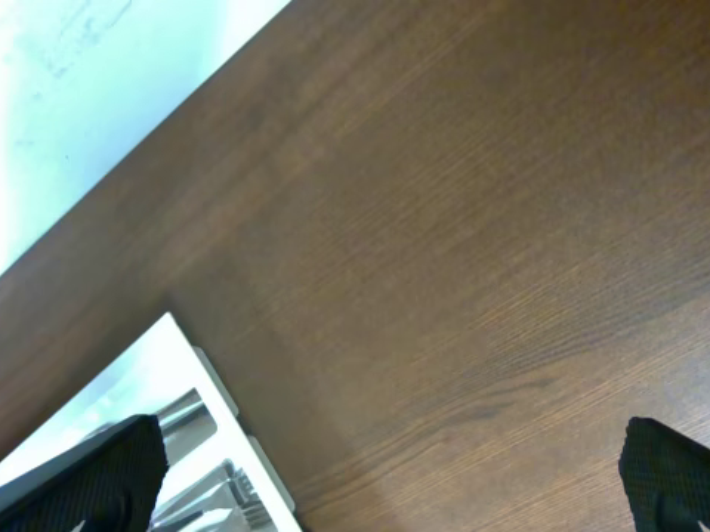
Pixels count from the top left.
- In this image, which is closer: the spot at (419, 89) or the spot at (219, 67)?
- The spot at (419, 89).
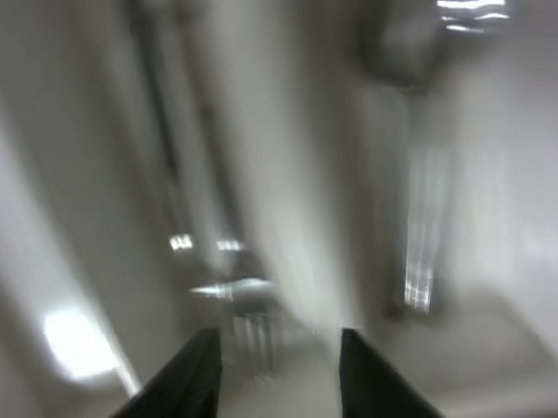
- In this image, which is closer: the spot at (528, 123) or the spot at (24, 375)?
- The spot at (528, 123).
